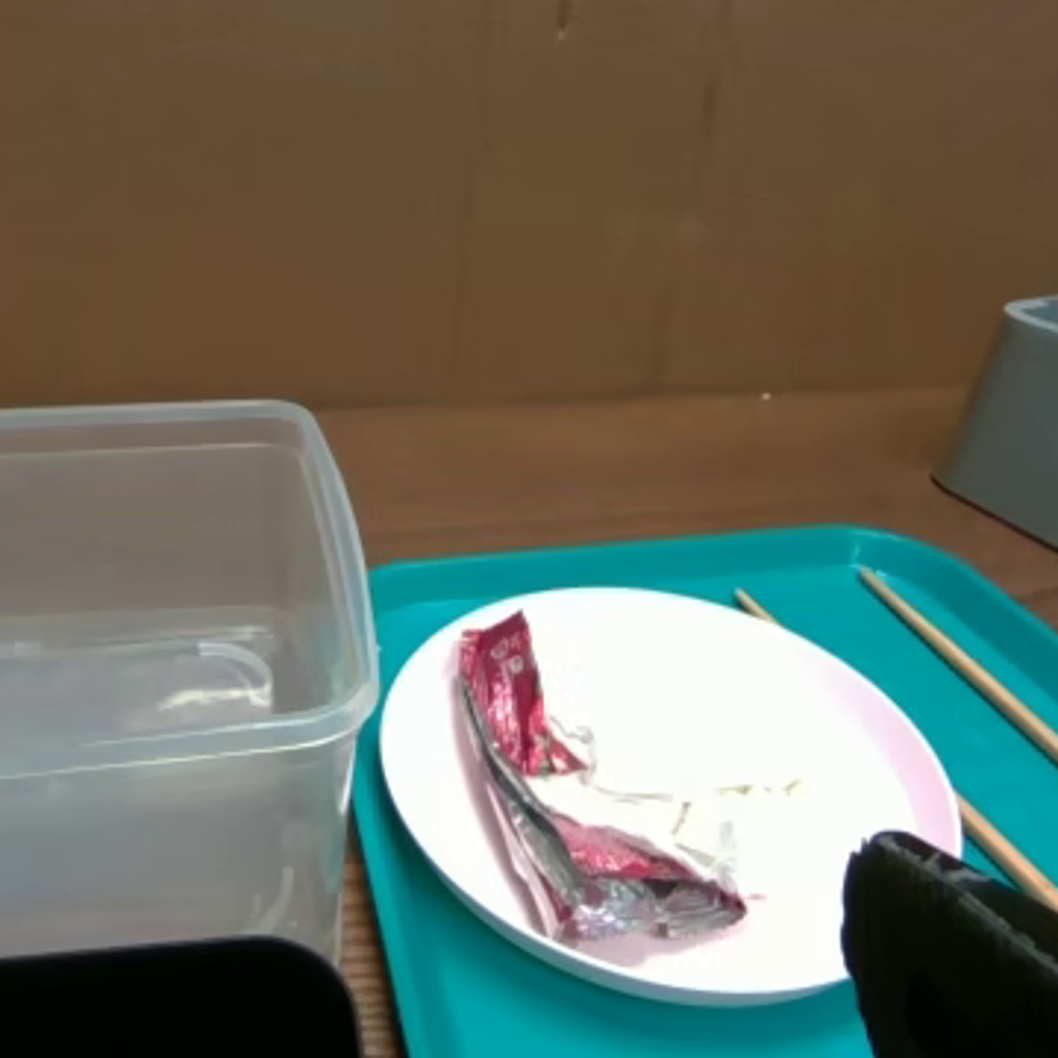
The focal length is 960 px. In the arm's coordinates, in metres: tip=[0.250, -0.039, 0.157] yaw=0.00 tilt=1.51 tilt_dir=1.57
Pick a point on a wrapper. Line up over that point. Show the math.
Wrapper: pixel (609, 886)
Spot straight below the gripper: below the picture
Gap right in the picture: about 0.066 m
Gap up in the picture: about 0.114 m
Picture right, in the arm's axes = (cos(yaw), sin(yaw)) = (cos(0.00), sin(0.00)) = (1.000, 0.000)
Picture up, in the arm's axes = (-sin(yaw), cos(yaw)) = (0.000, 1.000)
Move = gap right * picture right + gap up * picture up = 0.066 * (1.000, 0.000) + 0.114 * (0.000, 1.000) = (0.066, 0.114) m
New position = tip + move = (0.250, -0.039) + (0.066, 0.114) = (0.316, 0.075) m
Distance to move = sqrt(0.066^2 + 0.114^2) = 0.132 m
Lined up before moving (within 0.02 m)? 0.132 >= 0.02, so no
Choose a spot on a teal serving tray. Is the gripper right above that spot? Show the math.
Teal serving tray: pixel (486, 1000)
Spot straight below the gripper: below the picture
Gap right in the picture: about 0.034 m
Gap up in the picture: about 0.099 m
Picture right, in the arm's axes = (cos(yaw), sin(yaw)) = (cos(0.00), sin(0.00)) = (1.000, 0.000)
Picture up, in the arm's axes = (-sin(yaw), cos(yaw)) = (0.000, 1.000)
Move = gap right * picture right + gap up * picture up = 0.034 * (1.000, 0.000) + 0.099 * (0.000, 1.000) = (0.034, 0.099) m
New position = tip + move = (0.250, -0.039) + (0.034, 0.099) = (0.284, 0.060) m
Distance to move = sqrt(0.034^2 + 0.099^2) = 0.105 m
Lined up (within 0.02 m)? 0.105 >= 0.02, so no
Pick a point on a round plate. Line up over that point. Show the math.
Round plate: pixel (721, 692)
Spot straight below the gripper: below the picture
Gap right in the picture: about 0.135 m
Gap up in the picture: about 0.226 m
Picture right, in the arm's axes = (cos(yaw), sin(yaw)) = (cos(0.00), sin(0.00)) = (1.000, 0.000)
Picture up, in the arm's axes = (-sin(yaw), cos(yaw)) = (0.000, 1.000)
Move = gap right * picture right + gap up * picture up = 0.135 * (1.000, 0.000) + 0.226 * (0.000, 1.000) = (0.135, 0.226) m
New position = tip + move = (0.250, -0.039) + (0.135, 0.226) = (0.385, 0.187) m
Distance to move = sqrt(0.135^2 + 0.226^2) = 0.263 m
Lined up before moving (within 0.02 m)? 0.263 >= 0.02, so no
